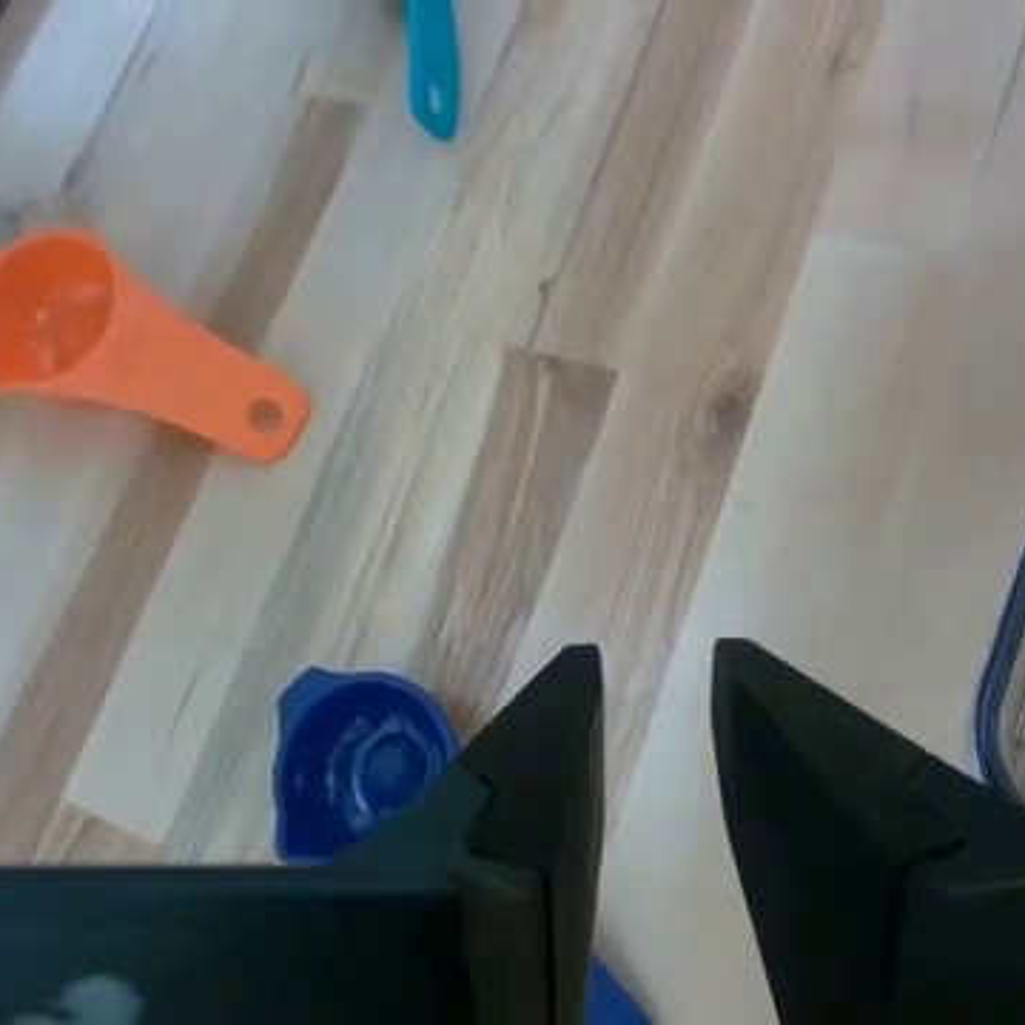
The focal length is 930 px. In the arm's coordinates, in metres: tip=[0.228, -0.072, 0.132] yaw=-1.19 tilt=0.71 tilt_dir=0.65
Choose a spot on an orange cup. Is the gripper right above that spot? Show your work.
Orange cup: at (78, 337)
Where the gripper would land: (738, 770)
Error right in the picture ≈ -0.236 m
Error up in the picture ≈ 0.162 m
Picture right, in the arm's axes = (cos(yaw), sin(yaw)) = (cos(-1.19), sin(-1.19)) = (0.372, -0.928)
Picture up, in the arm's axes = (-sin(yaw), cos(yaw)) = (0.928, 0.372)
Move = error right × picture right + error up × picture up = -0.236 × (0.372, -0.928) + 0.162 × (0.928, 0.372) = (0.063, 0.279) m
Goal = tip + move = (0.228, -0.072) + (0.063, 0.279) = (0.291, 0.207) m
Length of the move = √(0.063² + 0.279²) = 0.286 m
Lined up (within 0.02 m)? 0.286 ≥ 0.02, so no
